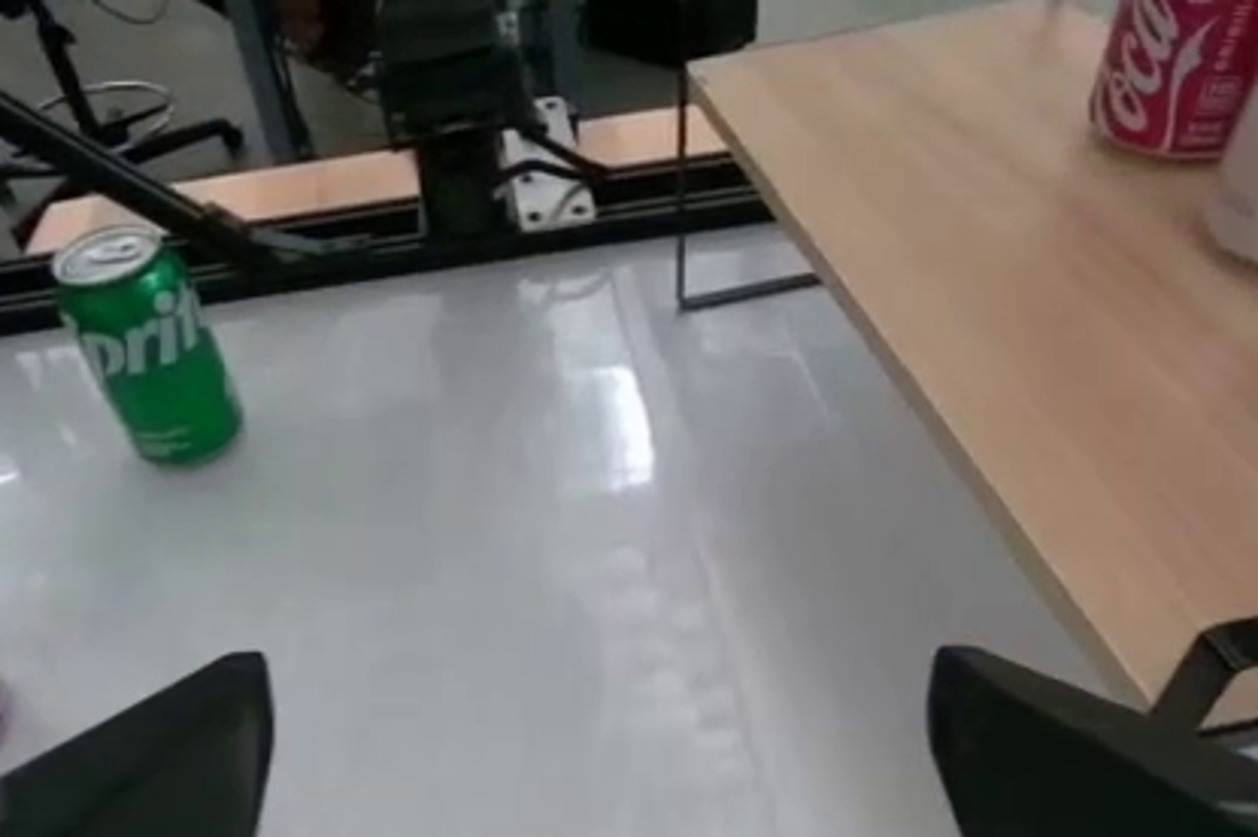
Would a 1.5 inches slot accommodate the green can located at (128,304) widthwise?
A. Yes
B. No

B. No

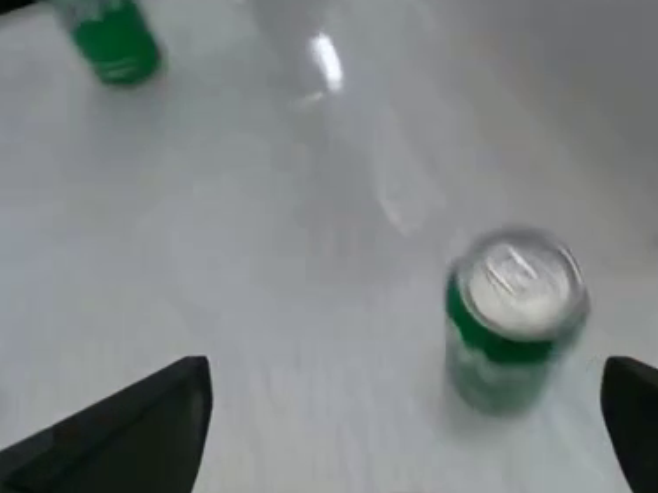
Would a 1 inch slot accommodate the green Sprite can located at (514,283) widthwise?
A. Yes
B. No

B. No

